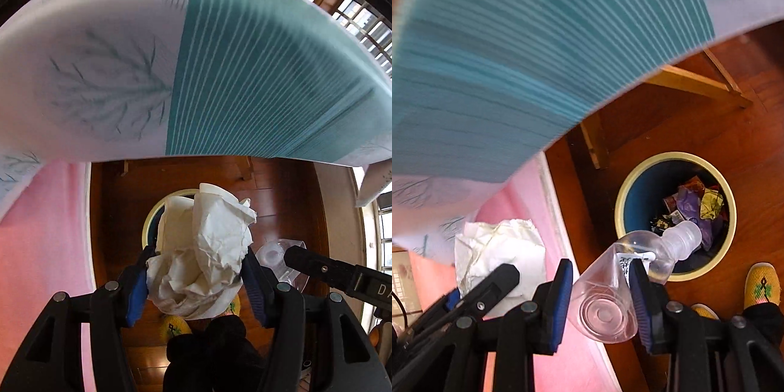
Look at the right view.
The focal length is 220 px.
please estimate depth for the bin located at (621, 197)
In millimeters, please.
about 441 millimeters
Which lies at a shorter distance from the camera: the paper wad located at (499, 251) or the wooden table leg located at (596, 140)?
the paper wad
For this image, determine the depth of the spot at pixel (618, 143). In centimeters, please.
about 71.7 centimeters
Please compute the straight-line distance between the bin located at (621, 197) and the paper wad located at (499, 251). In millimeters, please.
about 338 millimeters
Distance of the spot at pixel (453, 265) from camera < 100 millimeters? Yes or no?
no
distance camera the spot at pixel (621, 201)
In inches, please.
about 17.4 inches
